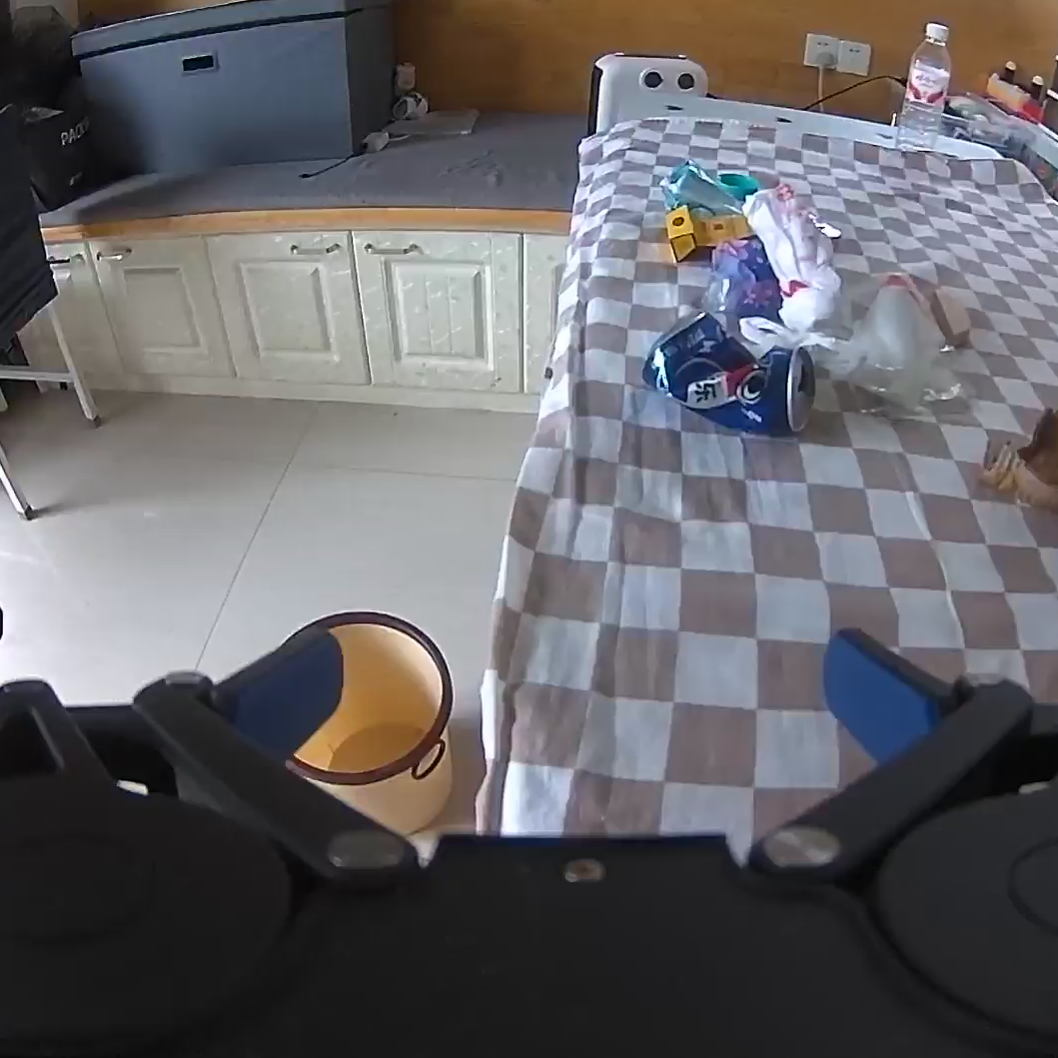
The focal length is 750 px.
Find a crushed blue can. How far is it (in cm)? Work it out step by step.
Location: (698, 366)
Edge pixels: (653, 347), (812, 405)
Apparent size = √((812 - 653)² + (405 - 347)²) = 169 px
Physical size ≈ 10.6 cm
Distance from the camera = focal length · physical size / apparent size = 750 · 10.6 / 169 = 47.0 cm
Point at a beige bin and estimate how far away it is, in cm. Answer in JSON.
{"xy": [410, 766], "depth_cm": 76.9}
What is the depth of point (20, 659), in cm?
105.8
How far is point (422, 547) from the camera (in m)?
1.35
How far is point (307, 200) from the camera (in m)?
1.30
